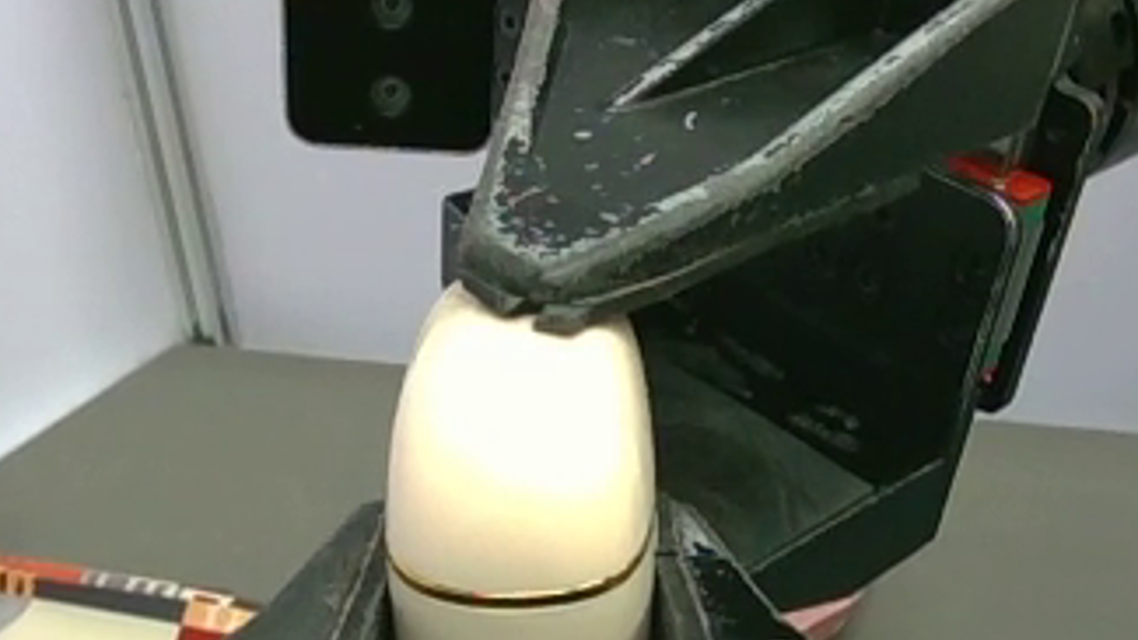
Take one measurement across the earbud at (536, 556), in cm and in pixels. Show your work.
True size ≈ 2.4 cm
Endpoints: (390, 556), (653, 556)
Size in the image = 653 − 390 = 263 px
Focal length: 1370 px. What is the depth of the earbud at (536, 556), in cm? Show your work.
Distance = focal length × true size ÷ size in the image = 1370 × 2.4 ÷ 263 = 12.5 cm
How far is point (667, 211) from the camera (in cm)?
12.6
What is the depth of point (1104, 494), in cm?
63.9
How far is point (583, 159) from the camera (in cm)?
13.5
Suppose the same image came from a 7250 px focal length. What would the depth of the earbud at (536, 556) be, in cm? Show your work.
Distance = focal length × true size ÷ size in the image = 7250 × 2.4 ÷ 263 = 66.2 cm
